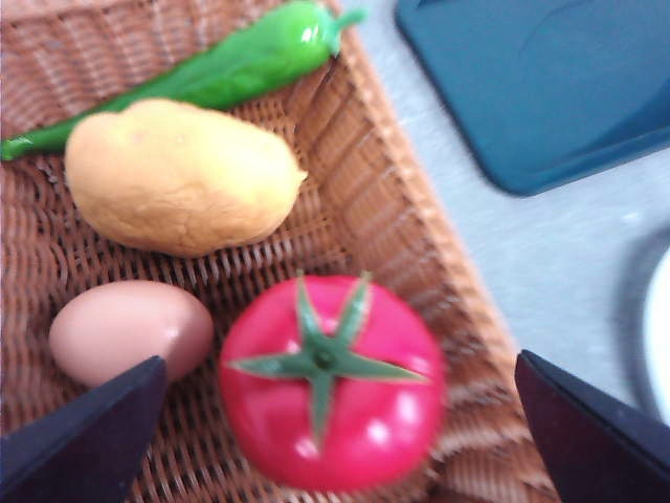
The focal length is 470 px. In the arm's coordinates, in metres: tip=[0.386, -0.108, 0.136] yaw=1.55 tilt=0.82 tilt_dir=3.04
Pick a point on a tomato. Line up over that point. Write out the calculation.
Tomato: pixel (333, 383)
Where the gripper would land: (337, 389)
Error right in the picture ≈ -0.001 m
Error up in the picture ≈ 0.002 m
Picture right, in the arm's axes = (cos(yaw), sin(yaw)) = (cos(1.55), sin(1.55)) = (0.021, 1.000)
Picture up, in the arm's axes = (-sin(yaw), cos(yaw)) = (-1.000, 0.021)
Move = error right * picture right + error up * picture up = -0.001 * (0.021, 1.000) + 0.002 * (-1.000, 0.021) = (-0.002, -0.001) m
Target = tip + move = (0.386, -0.108) + (-0.002, -0.001) = (0.384, -0.109) m
Distance to move = sqrt((-0.002)^2 + (-0.001)^2) = 0.002 m
Lined up to begin with (within 0.02 m)? 0.002 < 0.02, so yes
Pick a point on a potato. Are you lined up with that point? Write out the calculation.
Potato: pixel (179, 175)
Where the gripper would land: (337, 389)
Error right in the picture ≈ -0.062 m
Error up in the picture ≈ 0.082 m
Picture right, in the arm's axes = (cos(yaw), sin(yaw)) = (cos(1.55), sin(1.55)) = (0.021, 1.000)
Picture up, in the arm's axes = (-sin(yaw), cos(yaw)) = (-1.000, 0.021)
Move = error right * picture right + error up * picture up = -0.062 * (0.021, 1.000) + 0.082 * (-1.000, 0.021) = (-0.083, -0.060) m
Target = tip + move = (0.386, -0.108) + (-0.083, -0.060) = (0.303, -0.168) m
Distance to move = sqrt((-0.083)^2 + (-0.060)^2) = 0.102 m
Lined up (within 0.02 m)? 0.102 >= 0.02, so no
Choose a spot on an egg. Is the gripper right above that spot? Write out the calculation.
Egg: pixel (128, 329)
Where the gripper would land: (337, 389)
Error right in the picture ≈ -0.078 m
Error up in the picture ≈ 0.026 m
Picture right, in the arm's axes = (cos(yaw), sin(yaw)) = (cos(1.55), sin(1.55)) = (0.021, 1.000)
Picture up, in the arm's axes = (-sin(yaw), cos(yaw)) = (-1.000, 0.021)
Move = error right * picture right + error up * picture up = -0.078 * (0.021, 1.000) + 0.026 * (-1.000, 0.021) = (-0.028, -0.077) m
Target = tip + move = (0.386, -0.108) + (-0.028, -0.077) = (0.358, -0.185) m
Distance to move = sqrt((-0.028)^2 + (-0.077)^2) = 0.082 m
Lined up (within 0.02 m)? 0.082 >= 0.02, so no
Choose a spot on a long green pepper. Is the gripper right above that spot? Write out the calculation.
Long green pepper: pixel (199, 74)
Where the gripper would land: (337, 389)
Error right in the picture ≈ -0.065 m
Error up in the picture ≈ 0.150 m
Picture right, in the arm's axes = (cos(yaw), sin(yaw)) = (cos(1.55), sin(1.55)) = (0.021, 1.000)
Picture up, in the arm's axes = (-sin(yaw), cos(yaw)) = (-1.000, 0.021)
Move = error right * picture right + error up * picture up = -0.065 * (0.021, 1.000) + 0.150 * (-1.000, 0.021) = (-0.151, -0.062) m
Target = tip + move = (0.386, -0.108) + (-0.151, -0.062) = (0.235, -0.170) m
Distance to move = sqrt((-0.151)^2 + (-0.062)^2) = 0.163 m
Lined up (within 0.02 m)? 0.163 >= 0.02, so no
